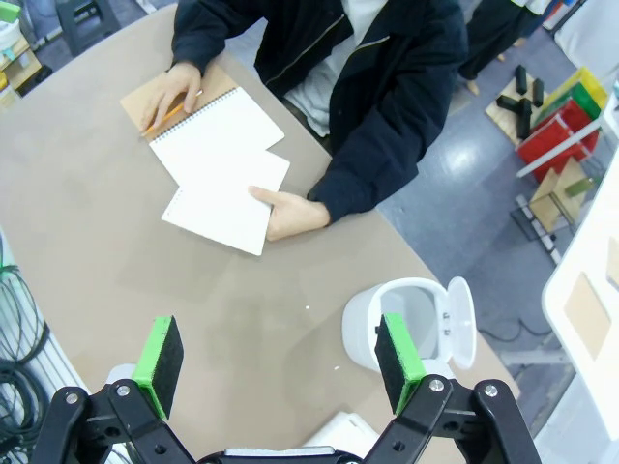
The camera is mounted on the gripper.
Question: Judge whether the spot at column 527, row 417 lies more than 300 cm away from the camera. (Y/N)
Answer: N.

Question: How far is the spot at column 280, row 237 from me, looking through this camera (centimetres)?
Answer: About 54.5 cm.

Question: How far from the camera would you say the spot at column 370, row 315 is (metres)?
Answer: That's 0.443 m.

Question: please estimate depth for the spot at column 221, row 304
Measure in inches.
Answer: It's 21.3 in away.

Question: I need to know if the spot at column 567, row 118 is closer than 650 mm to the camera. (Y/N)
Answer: N.

